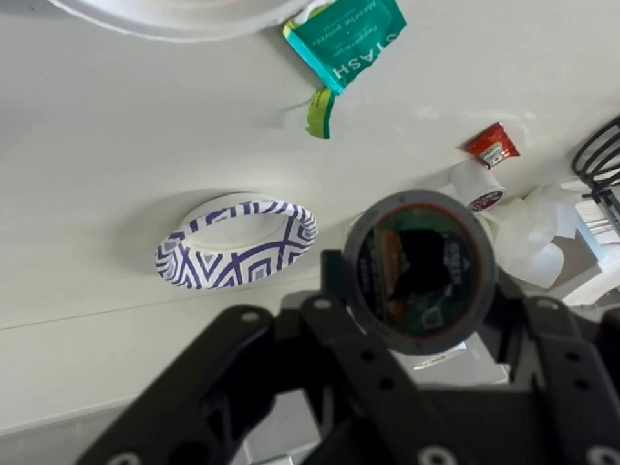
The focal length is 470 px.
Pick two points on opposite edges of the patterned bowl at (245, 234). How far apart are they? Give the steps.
Real size: about 14.0 cm
Edges: (155, 266), (311, 214)
Apparent size = sqrt((311 - 155)^2 + (266 - 214)^2) = 164 px
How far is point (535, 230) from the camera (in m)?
0.552
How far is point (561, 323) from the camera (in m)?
0.115
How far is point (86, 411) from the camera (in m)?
0.478
